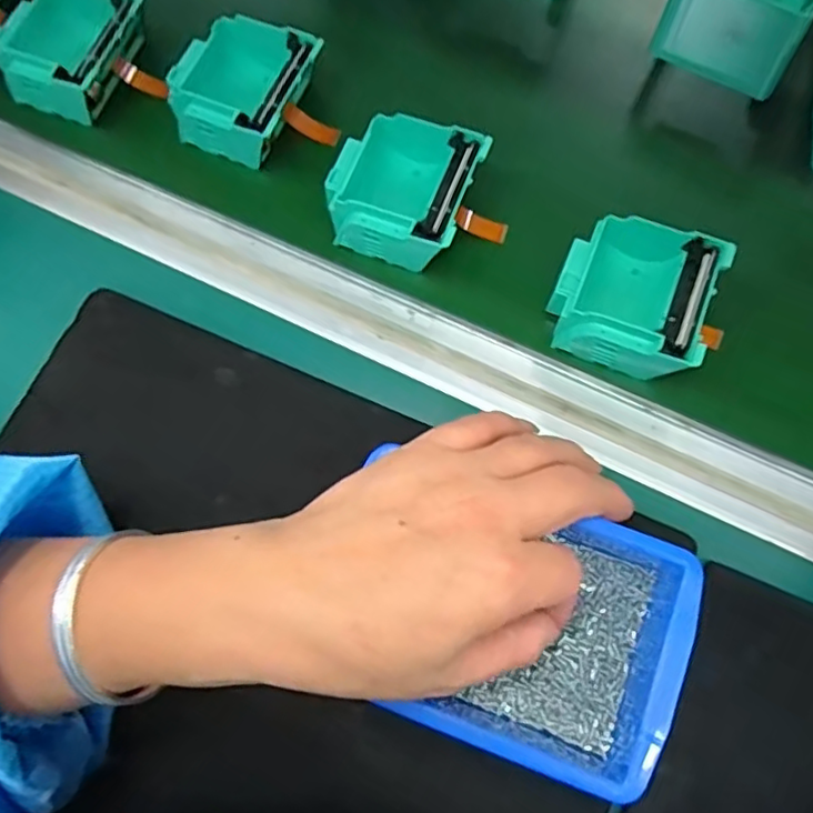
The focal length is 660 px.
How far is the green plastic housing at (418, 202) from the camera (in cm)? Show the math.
Opposite edges: (425, 119), (370, 257)
True size ≈ 8.4 cm
Size in pixels = √((425 - 370)² + (257 - 119)²) = 149 px
Distance = focal length × true size / size in pixels = 660 × 8.4 / 149 = 37.2 cm
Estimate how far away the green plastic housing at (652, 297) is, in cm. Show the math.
Opposite edges: (547, 302), (706, 349)
True size ≈ 8.9 cm
Size in pixels = √((706 - 547)² + (349 - 302)²) = 166 px
Distance = focal length × true size / size in pixels = 660 × 8.9 / 166 = 35.4 cm
